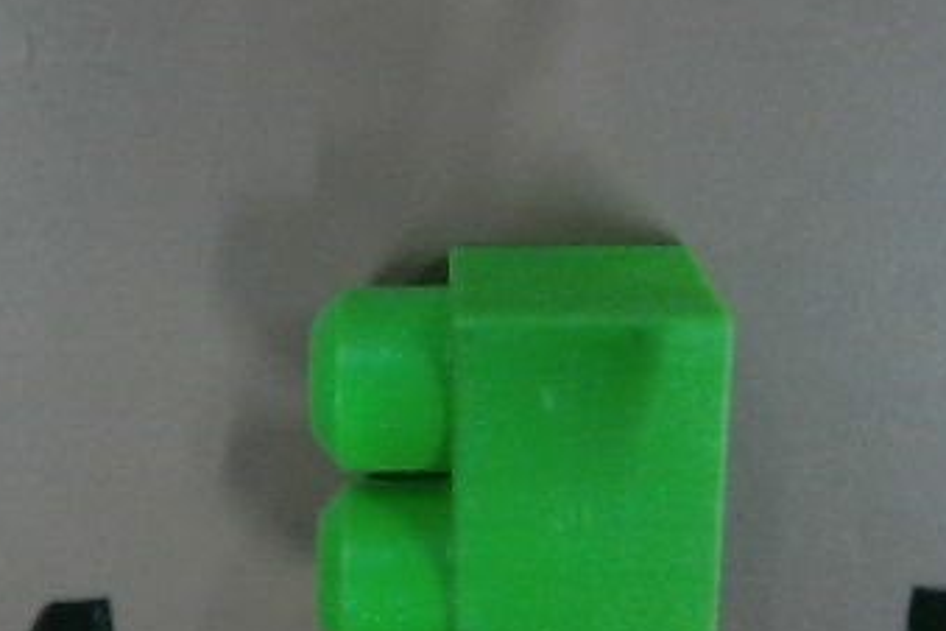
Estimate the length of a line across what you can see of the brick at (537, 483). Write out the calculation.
True size ≈ 5.5 cm
Opposite edges: (353, 483), (724, 483)
Apparent size = 724 - 353 = 371 px
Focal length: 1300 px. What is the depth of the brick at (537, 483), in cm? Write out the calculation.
Depth = focal length × true size / apparent size = 1300 × 5.5 / 371 = 19.3 cm
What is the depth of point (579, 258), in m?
0.197
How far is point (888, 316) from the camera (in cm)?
20.7
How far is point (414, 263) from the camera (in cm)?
20.5
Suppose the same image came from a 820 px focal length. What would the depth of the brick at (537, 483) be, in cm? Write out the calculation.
Depth = focal length × true size / apparent size = 820 × 5.5 / 371 = 12.2 cm
